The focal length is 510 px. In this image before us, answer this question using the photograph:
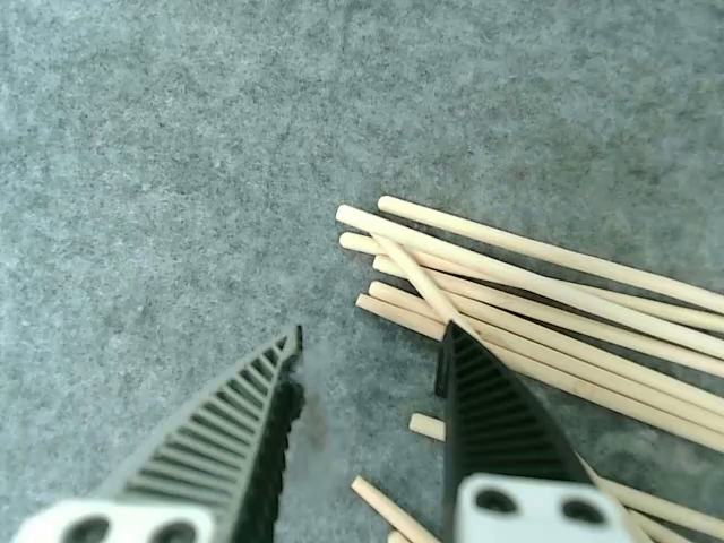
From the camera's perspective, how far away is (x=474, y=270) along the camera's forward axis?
0.487ft

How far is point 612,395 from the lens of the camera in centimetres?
14.6

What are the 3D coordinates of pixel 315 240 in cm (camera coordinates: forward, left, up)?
(15.7, 1.1, 0.9)

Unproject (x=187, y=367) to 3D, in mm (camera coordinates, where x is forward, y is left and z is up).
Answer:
(156, 50, -30)

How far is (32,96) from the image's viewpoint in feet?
0.523

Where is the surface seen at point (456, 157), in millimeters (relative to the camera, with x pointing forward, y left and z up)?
(159, -32, 34)

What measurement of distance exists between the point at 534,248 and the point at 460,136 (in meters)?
0.041

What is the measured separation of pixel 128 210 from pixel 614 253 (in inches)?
5.89

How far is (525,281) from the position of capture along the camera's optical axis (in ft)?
0.478

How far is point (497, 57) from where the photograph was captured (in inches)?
6.31

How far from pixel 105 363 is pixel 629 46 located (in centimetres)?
18.7

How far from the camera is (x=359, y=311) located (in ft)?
0.512

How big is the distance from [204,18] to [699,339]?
17.4 centimetres

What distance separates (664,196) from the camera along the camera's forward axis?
0.160 m

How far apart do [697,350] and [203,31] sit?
0.174m

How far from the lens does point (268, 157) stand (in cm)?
15.8

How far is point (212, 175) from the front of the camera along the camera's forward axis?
0.158 metres

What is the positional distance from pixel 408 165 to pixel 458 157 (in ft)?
0.051
